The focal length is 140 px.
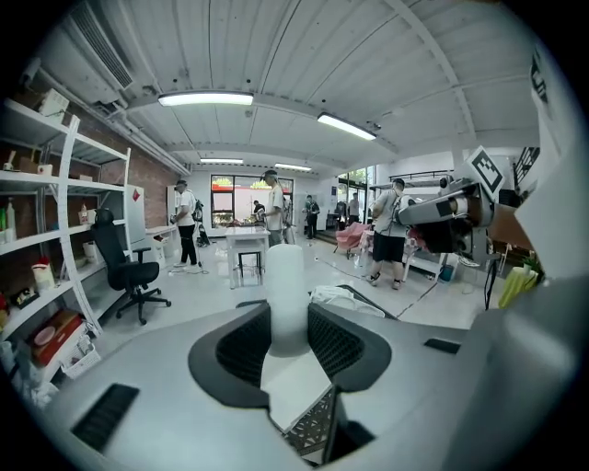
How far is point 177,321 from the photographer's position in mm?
1044

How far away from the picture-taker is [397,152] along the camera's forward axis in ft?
8.771

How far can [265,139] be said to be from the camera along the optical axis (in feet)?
9.617

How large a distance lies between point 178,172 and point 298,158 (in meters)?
4.073

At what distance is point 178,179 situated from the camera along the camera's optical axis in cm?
384.5

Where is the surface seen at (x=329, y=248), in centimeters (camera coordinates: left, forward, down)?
(-112.3, 405.4, 39.3)

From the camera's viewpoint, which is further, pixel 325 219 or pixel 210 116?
pixel 325 219

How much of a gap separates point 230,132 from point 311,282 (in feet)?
11.397

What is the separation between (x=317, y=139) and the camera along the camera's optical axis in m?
2.890

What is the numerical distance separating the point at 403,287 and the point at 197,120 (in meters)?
4.647

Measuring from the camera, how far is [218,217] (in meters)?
5.271

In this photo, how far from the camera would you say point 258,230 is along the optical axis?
2053mm

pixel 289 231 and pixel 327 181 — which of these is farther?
pixel 327 181

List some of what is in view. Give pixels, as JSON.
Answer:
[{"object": "small white cylinder", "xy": [283, 294]}]

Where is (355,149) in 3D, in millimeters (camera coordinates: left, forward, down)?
(-1721, 3169, -2322)

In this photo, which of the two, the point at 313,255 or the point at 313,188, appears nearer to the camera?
the point at 313,255

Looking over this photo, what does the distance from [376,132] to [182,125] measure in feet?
13.037

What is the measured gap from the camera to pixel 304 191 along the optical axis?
553.2cm
